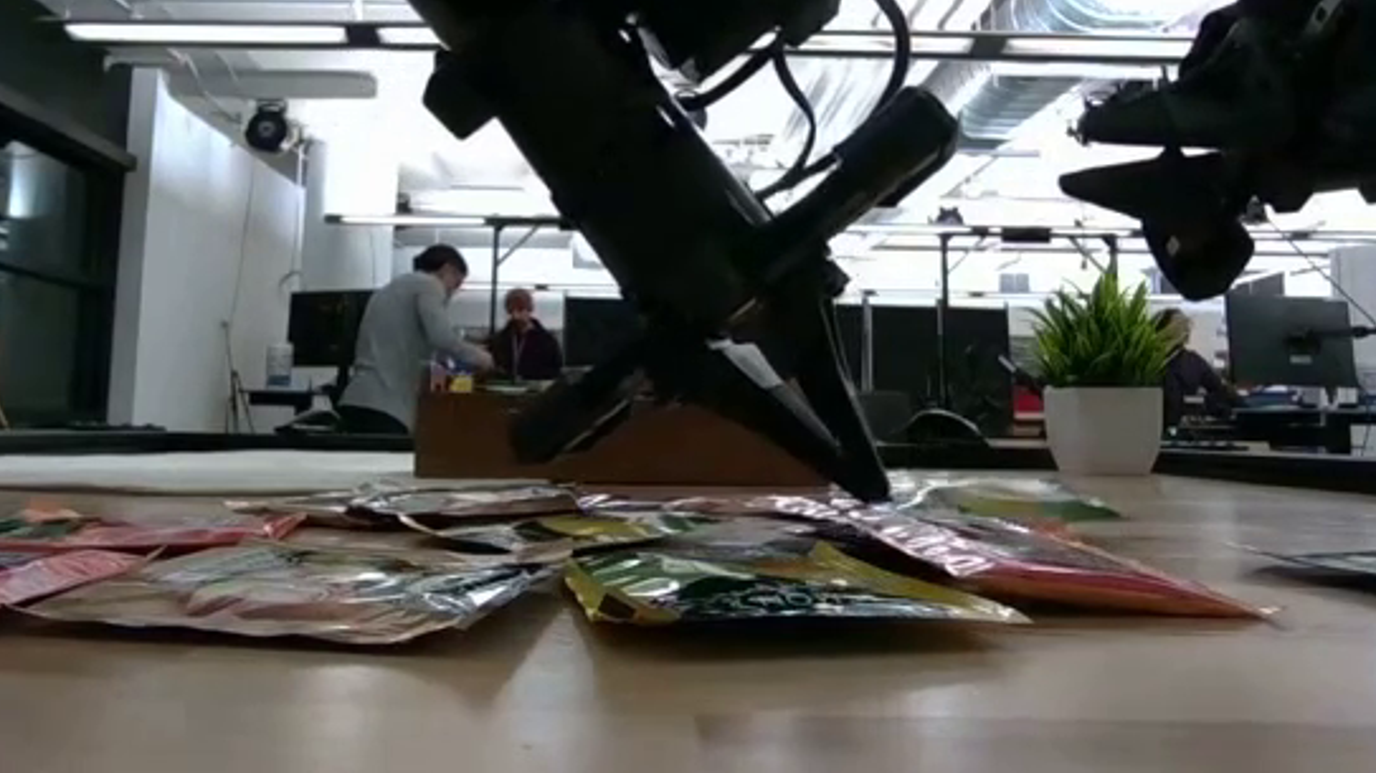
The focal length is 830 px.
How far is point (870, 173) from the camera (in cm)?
24.7
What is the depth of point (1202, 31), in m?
0.43
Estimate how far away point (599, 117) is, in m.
0.28
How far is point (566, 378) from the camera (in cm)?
28.5
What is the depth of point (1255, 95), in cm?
36.5
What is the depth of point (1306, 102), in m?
0.35
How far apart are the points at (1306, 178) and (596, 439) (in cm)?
34.9
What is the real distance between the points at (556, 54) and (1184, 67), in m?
0.37
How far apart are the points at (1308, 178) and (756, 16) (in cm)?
28.5
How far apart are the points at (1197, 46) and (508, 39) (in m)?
0.38
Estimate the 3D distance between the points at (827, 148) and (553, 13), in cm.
10.8
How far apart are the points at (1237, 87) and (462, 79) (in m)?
0.35
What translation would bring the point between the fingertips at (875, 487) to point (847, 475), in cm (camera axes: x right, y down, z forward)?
-1.1, -0.5, -0.5
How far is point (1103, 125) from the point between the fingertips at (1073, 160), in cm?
2.3
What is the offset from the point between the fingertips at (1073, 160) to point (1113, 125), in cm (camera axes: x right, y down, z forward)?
0.7, -1.2, -2.2
